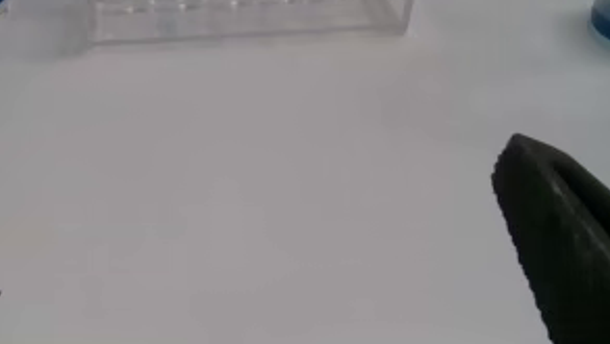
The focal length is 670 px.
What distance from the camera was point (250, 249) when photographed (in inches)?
13.08

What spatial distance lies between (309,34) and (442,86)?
0.103m

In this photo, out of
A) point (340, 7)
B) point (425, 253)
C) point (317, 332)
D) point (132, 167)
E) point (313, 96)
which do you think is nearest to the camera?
point (317, 332)

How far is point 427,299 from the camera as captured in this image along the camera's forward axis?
12.57 inches

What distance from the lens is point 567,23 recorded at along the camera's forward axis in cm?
52.9

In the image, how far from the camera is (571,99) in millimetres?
455

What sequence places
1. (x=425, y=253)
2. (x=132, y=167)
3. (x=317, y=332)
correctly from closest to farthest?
(x=317, y=332), (x=425, y=253), (x=132, y=167)

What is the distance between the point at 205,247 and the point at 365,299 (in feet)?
0.262

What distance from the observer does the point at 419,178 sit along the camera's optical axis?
0.384 m

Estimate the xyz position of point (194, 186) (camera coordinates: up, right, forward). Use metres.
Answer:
(-0.008, -0.061, 0.363)

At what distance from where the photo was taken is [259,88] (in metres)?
0.440

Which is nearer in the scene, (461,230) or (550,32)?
(461,230)

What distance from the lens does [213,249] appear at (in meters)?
0.330

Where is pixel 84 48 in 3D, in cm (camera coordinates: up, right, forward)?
(8.9, -15.8, 46.5)

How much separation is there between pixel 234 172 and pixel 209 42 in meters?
0.141

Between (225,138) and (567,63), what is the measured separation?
0.241 metres

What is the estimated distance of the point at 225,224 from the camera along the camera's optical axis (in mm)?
343

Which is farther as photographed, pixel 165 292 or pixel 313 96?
pixel 313 96

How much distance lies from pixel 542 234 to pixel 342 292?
21.3cm

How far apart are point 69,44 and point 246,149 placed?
17.3cm

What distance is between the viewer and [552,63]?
0.485 metres

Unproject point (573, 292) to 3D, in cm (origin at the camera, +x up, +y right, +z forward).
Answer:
(-1.7, 3.6, 10.1)

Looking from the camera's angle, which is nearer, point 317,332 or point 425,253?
point 317,332
